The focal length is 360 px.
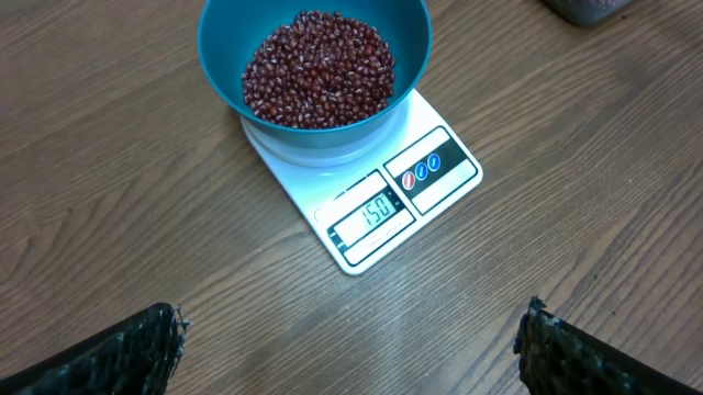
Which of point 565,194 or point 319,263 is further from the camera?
point 565,194

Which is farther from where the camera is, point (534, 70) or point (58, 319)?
point (534, 70)

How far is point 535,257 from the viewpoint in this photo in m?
0.307

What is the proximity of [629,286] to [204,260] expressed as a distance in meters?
0.363

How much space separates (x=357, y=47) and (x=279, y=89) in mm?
77

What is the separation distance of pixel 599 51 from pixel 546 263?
0.807 ft

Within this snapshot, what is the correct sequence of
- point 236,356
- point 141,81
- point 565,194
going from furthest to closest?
point 141,81 > point 565,194 > point 236,356

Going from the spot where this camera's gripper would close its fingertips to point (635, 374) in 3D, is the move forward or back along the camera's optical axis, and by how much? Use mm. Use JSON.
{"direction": "back", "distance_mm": 34}

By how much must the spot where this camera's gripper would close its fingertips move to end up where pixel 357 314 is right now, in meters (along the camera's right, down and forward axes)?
(0.004, 0.060, 0.195)

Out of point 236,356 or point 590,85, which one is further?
point 590,85

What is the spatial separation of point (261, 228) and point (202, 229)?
0.052 metres

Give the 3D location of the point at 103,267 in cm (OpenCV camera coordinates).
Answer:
(-21.1, 5.8, 29.8)

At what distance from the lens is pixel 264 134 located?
0.295m

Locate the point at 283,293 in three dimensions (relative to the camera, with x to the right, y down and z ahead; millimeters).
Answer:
(-57, 78, 294)

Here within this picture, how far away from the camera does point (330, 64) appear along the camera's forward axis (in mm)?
298

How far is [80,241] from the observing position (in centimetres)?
30.5

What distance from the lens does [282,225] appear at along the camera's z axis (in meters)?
0.313

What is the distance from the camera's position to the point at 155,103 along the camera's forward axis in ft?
1.149

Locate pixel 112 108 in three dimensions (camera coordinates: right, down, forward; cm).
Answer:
(-23.7, -9.0, 34.8)

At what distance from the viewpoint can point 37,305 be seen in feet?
0.945

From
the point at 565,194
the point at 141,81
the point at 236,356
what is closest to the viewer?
the point at 236,356

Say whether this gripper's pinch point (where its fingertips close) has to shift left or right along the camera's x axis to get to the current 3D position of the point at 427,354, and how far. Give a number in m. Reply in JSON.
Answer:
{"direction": "right", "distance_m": 0.060}

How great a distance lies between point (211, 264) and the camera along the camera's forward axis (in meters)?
0.300

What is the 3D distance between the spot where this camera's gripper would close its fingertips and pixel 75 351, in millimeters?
59

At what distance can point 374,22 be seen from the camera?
0.314 meters

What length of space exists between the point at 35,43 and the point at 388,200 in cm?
40.6

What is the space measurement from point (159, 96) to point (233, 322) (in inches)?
9.19
